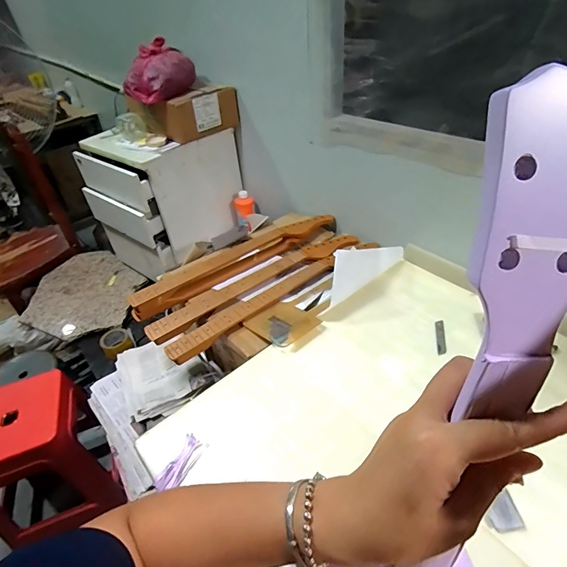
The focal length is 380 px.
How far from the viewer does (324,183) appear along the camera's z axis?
1.310 metres

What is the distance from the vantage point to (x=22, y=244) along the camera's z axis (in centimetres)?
182.0

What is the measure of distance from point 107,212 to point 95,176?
12.6 cm

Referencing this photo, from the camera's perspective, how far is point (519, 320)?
0.591ft

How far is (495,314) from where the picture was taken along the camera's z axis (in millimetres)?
179

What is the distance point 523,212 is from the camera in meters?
0.170

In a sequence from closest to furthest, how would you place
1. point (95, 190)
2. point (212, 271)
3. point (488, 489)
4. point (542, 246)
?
1. point (542, 246)
2. point (488, 489)
3. point (212, 271)
4. point (95, 190)

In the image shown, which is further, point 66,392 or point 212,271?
point 66,392

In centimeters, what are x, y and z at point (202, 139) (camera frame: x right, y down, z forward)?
(-26.1, -46.1, 120.5)

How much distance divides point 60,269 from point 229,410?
4.102ft

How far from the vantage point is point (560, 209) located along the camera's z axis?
171mm

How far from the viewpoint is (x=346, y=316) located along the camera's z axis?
844mm

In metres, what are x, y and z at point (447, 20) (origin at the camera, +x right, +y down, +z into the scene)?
(0.293, -0.471, 0.671)

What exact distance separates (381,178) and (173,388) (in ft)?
2.888

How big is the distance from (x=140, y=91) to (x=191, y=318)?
0.655 m

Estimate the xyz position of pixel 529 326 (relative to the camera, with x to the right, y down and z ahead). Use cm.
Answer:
(11.9, 2.1, 18.2)

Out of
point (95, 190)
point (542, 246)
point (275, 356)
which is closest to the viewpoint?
point (542, 246)

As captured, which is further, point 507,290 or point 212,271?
point 212,271

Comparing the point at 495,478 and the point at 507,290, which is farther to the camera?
the point at 495,478

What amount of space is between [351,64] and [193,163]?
1.908 ft

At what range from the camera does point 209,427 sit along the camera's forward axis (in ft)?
2.203

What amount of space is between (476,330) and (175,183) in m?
0.973

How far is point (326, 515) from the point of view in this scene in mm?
224
